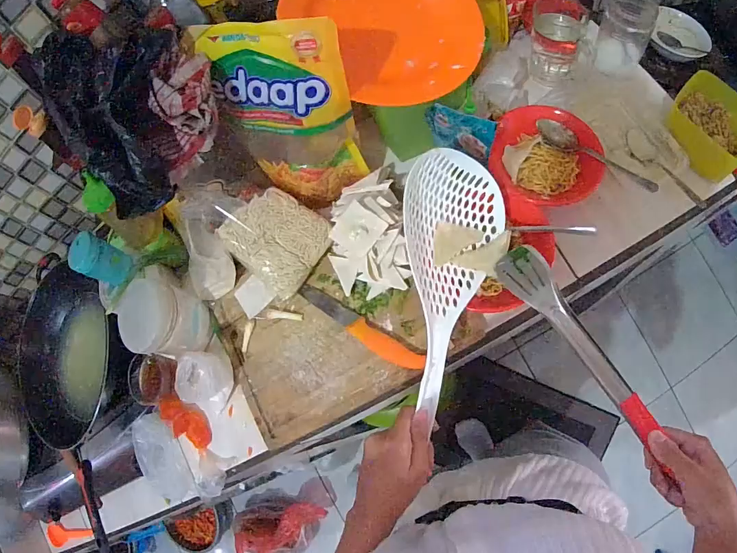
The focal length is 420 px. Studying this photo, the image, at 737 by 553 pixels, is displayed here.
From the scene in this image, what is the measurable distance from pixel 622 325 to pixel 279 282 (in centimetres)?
125.2

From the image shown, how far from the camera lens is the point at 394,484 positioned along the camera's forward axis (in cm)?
33.3

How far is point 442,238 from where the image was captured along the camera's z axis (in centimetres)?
43.0

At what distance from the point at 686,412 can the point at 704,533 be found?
4.054 ft

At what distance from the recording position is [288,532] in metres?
1.155

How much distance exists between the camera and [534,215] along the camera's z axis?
478 millimetres

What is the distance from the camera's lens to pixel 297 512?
121.7cm

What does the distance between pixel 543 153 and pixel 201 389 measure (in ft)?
1.722

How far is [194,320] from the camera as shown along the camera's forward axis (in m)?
0.534

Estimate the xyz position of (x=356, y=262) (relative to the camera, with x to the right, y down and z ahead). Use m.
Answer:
(-0.015, -0.016, 0.504)

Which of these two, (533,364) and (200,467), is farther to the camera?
(533,364)

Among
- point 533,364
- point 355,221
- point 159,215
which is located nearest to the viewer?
point 355,221

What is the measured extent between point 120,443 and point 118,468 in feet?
0.260

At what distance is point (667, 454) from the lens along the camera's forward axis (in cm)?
26.0

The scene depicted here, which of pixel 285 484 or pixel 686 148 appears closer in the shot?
pixel 686 148

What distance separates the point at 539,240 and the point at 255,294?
1.176 feet

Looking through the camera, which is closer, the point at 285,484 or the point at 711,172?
the point at 711,172

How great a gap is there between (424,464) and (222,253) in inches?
14.06

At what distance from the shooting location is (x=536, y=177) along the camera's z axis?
48.4 cm

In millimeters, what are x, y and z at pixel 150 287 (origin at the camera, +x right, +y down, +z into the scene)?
(-277, 11, 481)

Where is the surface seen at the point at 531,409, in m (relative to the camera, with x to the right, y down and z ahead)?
(0.507, 0.424, 1.217)

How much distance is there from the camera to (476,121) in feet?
1.446

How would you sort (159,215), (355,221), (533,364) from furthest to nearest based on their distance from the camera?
(533,364)
(159,215)
(355,221)
